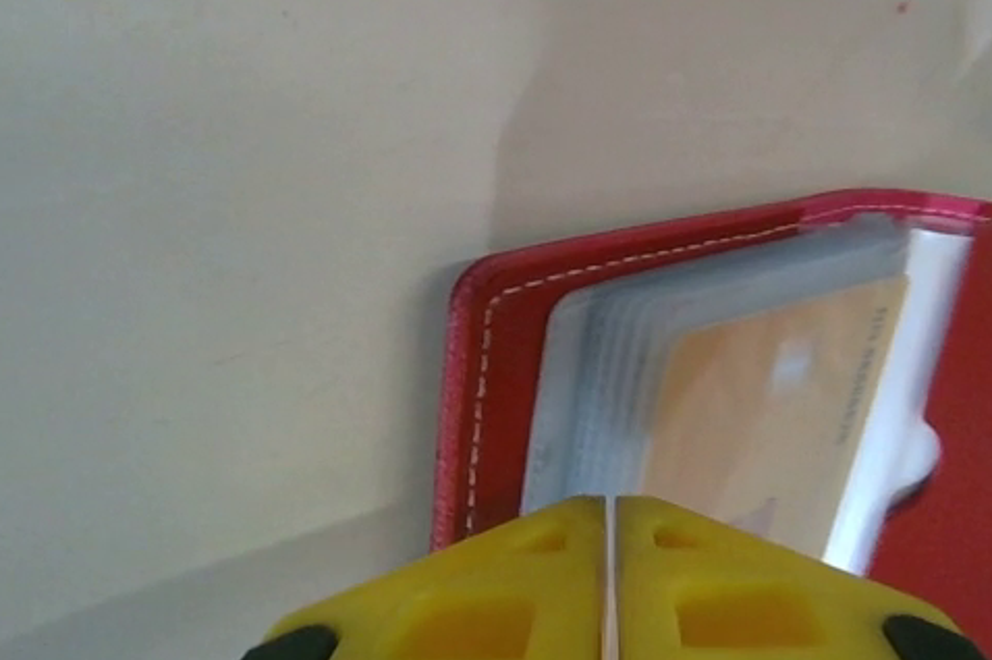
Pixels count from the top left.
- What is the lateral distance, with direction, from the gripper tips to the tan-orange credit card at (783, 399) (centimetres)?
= right 2.3
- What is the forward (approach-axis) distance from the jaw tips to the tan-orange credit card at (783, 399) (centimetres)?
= 2.0
